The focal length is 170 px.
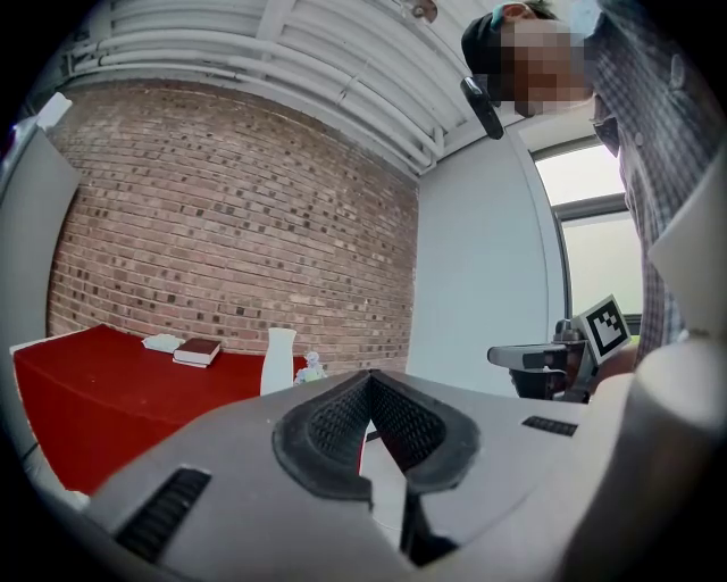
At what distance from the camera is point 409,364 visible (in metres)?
1.44

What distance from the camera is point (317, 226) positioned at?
41.38 inches

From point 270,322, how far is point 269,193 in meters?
0.76

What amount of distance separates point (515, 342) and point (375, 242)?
48.15 inches

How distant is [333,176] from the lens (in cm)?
112.1

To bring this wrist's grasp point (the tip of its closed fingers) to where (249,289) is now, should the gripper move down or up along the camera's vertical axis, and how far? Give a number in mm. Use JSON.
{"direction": "up", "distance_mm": 53}

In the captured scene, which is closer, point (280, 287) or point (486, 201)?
point (280, 287)

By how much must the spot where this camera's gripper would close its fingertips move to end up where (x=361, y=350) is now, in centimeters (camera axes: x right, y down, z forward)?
(-3.9, 39.2, 109.2)

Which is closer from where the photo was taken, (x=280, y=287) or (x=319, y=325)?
(x=280, y=287)

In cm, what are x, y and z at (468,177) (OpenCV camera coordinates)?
(94.4, -102.8, 128.6)

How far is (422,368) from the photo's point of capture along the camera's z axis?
135.0 cm

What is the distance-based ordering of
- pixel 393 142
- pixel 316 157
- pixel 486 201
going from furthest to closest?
pixel 393 142 > pixel 486 201 > pixel 316 157

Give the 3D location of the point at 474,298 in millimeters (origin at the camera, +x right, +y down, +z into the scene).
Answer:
(802, 69, 1154)

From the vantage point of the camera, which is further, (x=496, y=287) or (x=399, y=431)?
(x=496, y=287)

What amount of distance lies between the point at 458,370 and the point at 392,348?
0.54 meters

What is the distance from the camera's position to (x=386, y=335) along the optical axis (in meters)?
1.34

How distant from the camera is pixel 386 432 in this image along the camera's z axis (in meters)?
0.09

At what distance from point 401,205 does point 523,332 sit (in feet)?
4.69

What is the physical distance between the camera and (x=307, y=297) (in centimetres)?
100.0

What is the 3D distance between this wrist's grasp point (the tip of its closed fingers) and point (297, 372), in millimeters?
787

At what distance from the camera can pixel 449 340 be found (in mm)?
1234

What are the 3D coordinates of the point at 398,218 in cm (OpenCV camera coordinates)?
(29.1, -64.0, 148.3)

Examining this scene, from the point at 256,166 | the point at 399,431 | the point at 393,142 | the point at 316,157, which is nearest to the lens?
the point at 399,431

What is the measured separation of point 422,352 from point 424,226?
1182 mm

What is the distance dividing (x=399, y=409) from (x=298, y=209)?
3.764ft

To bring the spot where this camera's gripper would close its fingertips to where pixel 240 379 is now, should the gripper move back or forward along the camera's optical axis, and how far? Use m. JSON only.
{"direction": "forward", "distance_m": 0.415}

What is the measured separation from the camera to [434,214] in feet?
5.00
